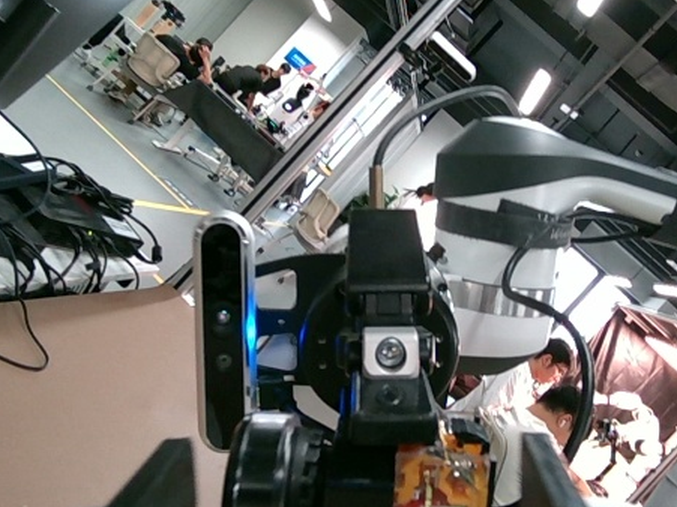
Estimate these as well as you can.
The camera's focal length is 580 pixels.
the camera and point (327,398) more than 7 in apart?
yes
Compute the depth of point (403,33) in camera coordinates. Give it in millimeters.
approximately 1175 mm
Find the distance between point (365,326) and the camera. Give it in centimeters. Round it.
approximately 19 cm
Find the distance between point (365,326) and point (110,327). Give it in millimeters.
approximately 844 mm
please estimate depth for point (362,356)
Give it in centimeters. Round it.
approximately 18 cm
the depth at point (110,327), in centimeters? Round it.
approximately 95 cm
